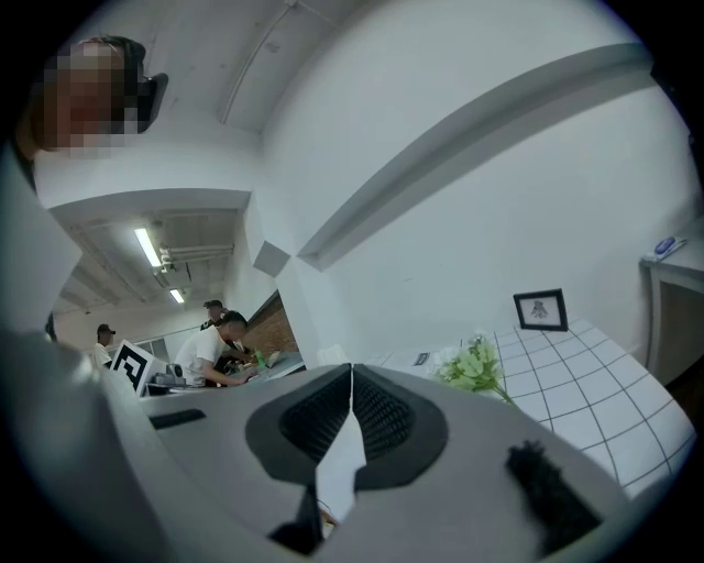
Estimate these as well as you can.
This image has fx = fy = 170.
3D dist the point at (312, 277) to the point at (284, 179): 0.775 m.
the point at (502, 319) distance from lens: 0.508 m.
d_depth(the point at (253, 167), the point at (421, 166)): 0.587 m.
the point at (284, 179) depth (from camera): 1.069 m.
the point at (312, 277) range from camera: 1.126 m.
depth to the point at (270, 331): 2.338 m.
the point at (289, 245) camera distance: 1.090 m.
